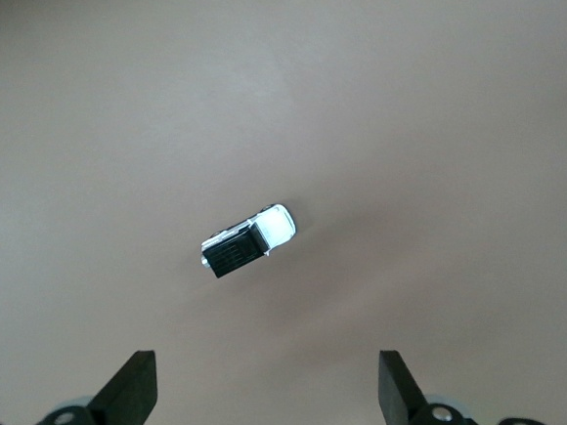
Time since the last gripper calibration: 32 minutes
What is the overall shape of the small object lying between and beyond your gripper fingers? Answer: It is roughly a rectangle with rounded corners at one end.
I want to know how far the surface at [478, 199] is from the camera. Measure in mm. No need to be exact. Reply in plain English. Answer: The distance between the lens and the surface at [478, 199] is 531 mm.
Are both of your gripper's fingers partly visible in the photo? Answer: Yes, parts of both fingers can be seen.
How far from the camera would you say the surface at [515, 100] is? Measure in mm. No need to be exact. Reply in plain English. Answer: The estimated depth of the surface at [515, 100] from the camera is 505 mm.
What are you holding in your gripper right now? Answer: Nothing
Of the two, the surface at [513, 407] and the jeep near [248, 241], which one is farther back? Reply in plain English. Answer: Of the two, the surface at [513, 407] and the jeep near [248, 241], the farther is the surface at [513, 407].
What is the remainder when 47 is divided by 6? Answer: The remainder is 5.
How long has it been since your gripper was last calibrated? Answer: 32 minutes
